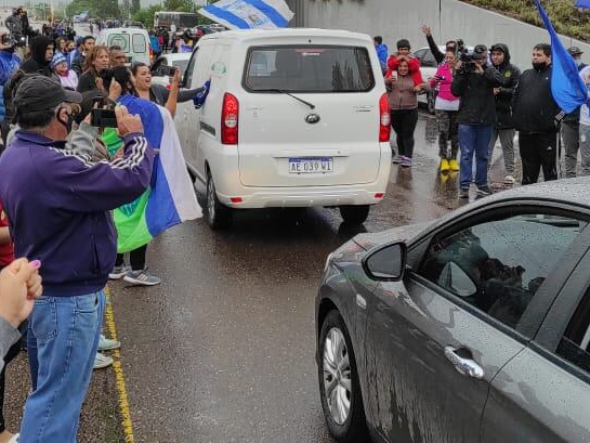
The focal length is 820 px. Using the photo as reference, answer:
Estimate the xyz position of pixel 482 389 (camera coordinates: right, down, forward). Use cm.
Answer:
(61, 54, 271)

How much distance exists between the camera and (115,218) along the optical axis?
608 centimetres

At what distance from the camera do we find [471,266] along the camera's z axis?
10.6 feet

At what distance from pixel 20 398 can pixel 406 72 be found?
8.44m

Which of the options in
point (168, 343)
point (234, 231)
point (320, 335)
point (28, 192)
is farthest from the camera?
point (234, 231)

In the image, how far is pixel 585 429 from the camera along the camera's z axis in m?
2.25

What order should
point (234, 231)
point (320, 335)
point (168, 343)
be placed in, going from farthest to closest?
point (234, 231) → point (168, 343) → point (320, 335)

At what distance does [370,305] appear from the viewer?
374 centimetres

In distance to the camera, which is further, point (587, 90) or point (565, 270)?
point (587, 90)

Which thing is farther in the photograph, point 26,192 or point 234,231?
point 234,231

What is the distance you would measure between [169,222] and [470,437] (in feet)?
11.8

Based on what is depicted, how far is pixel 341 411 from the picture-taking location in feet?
13.6

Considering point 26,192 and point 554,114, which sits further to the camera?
point 554,114

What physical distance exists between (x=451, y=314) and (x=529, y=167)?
7.07 metres

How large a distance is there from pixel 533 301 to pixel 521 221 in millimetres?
444

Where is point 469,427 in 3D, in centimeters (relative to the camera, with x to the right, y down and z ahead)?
(58, 68, 278)

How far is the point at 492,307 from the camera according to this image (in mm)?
2971

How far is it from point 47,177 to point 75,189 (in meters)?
0.12

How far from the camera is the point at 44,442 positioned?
3421 millimetres

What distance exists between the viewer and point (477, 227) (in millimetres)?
3330

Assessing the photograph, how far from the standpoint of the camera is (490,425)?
2.64 meters

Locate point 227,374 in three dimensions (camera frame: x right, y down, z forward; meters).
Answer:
(-0.41, 0.93, 5.05)

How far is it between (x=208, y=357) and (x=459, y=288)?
8.10 ft
